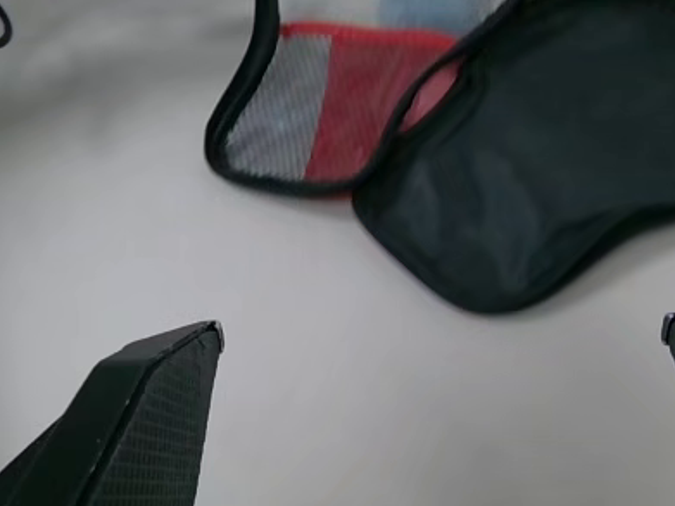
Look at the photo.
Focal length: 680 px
depth from camera for the spot at (239, 201)
Reply in plain English.
37.9cm or so.

Is the spot at (311, 218) more in the foreground than the spot at (544, 258)? (Y/N)
N

which one is more distant the spot at (106, 373) or the spot at (340, 92)
Reply in plain English.
The spot at (340, 92).

Please give distance of the spot at (218, 121) from the spot at (311, 218). Reply in plain English.
Around 8.4cm, point to point.

